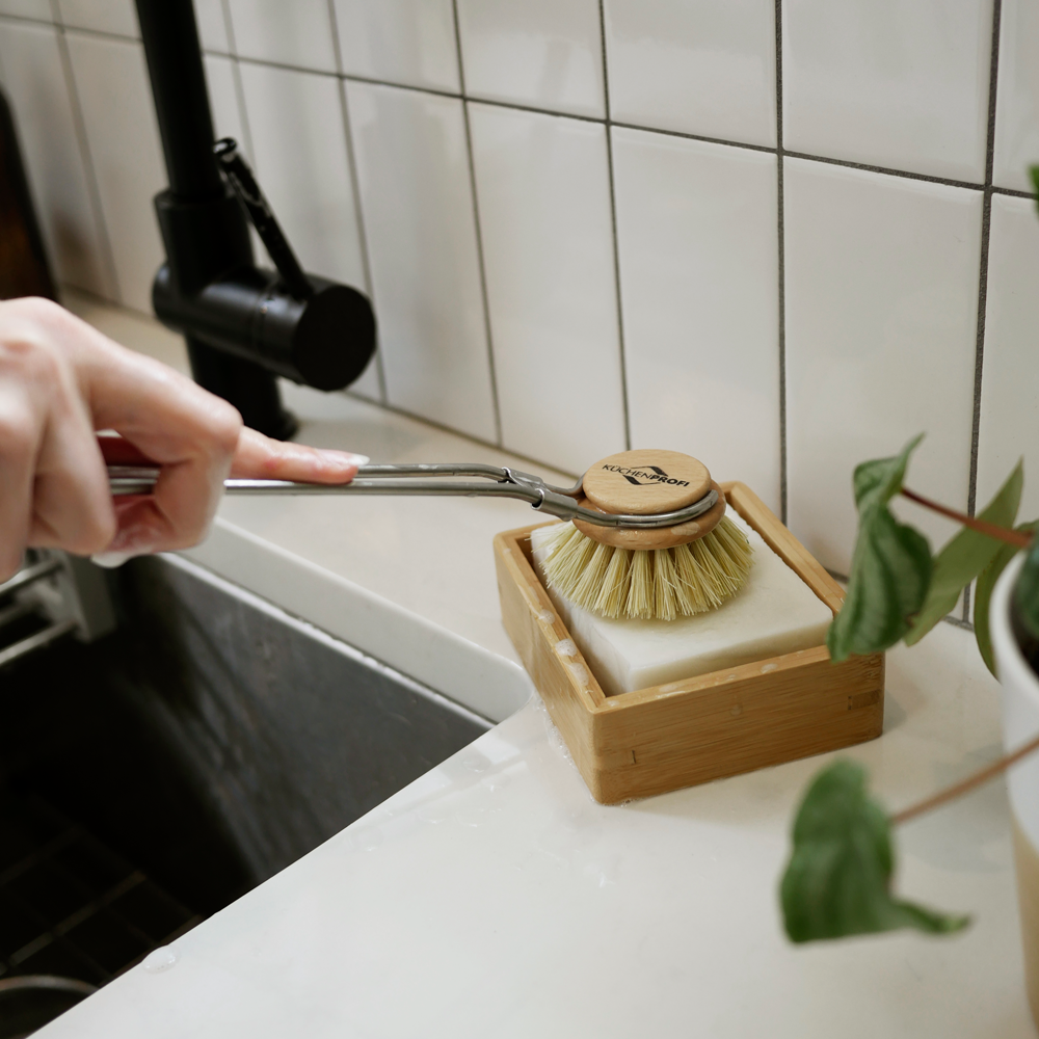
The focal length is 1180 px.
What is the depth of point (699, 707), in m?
0.527
